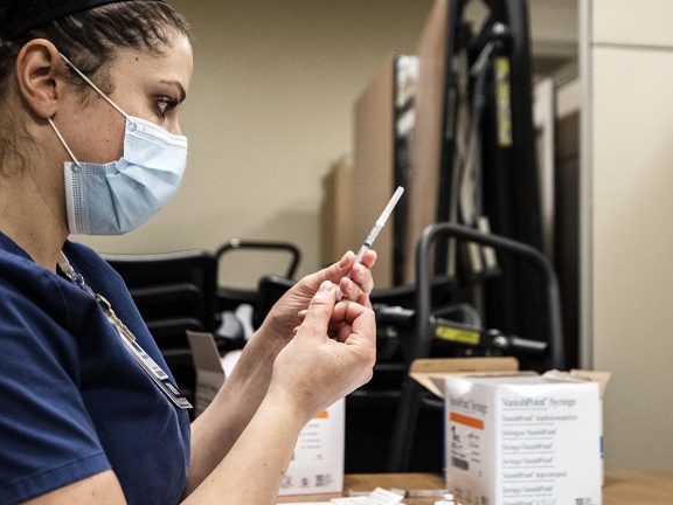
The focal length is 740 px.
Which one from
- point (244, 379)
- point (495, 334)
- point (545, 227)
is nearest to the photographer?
point (244, 379)

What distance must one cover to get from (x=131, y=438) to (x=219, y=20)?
3309 mm

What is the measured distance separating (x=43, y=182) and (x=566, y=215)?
1.57 metres

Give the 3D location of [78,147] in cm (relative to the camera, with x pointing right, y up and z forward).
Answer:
(-28, 11, 81)

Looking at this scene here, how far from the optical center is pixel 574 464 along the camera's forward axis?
1030mm

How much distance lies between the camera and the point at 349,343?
0.85m

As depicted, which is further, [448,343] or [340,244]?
[340,244]

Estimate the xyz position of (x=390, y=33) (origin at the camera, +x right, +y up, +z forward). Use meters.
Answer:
(0.29, 1.18, 3.96)

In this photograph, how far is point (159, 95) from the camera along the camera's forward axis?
85 centimetres

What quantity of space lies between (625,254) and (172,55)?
109cm

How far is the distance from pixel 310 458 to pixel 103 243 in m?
2.30

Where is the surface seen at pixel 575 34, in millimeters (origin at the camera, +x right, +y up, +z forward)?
(1059, 966, 3267)

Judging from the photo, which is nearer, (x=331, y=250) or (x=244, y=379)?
(x=244, y=379)

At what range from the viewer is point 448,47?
7.19 ft

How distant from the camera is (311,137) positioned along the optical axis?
3879mm

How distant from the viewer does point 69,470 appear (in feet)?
2.01

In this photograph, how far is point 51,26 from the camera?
79 centimetres

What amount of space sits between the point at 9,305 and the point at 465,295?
6.04ft

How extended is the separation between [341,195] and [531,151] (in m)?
1.77

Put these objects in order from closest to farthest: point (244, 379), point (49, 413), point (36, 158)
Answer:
point (49, 413)
point (36, 158)
point (244, 379)

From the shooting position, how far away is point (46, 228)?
2.68 ft

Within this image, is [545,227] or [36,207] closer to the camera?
[36,207]

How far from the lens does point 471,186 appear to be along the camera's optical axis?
86.0 inches
